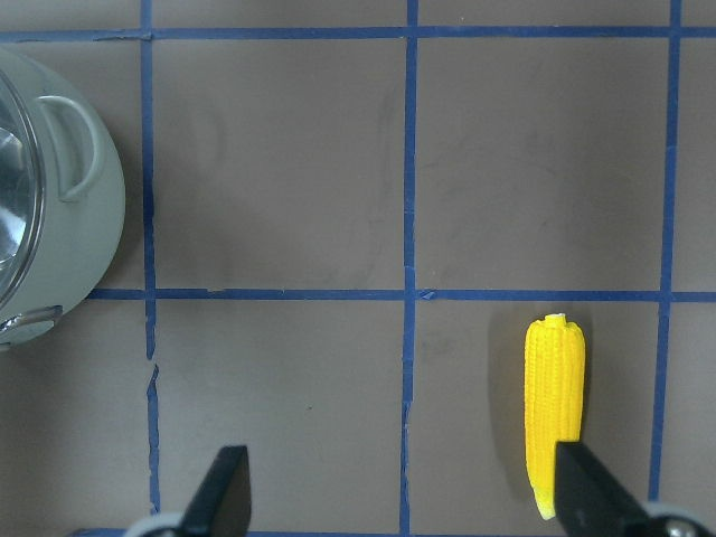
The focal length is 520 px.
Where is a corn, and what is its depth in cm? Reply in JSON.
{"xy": [555, 340], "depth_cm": 44.3}
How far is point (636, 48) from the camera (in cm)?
46.3
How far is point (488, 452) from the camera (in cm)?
49.6
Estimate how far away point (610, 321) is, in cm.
48.3
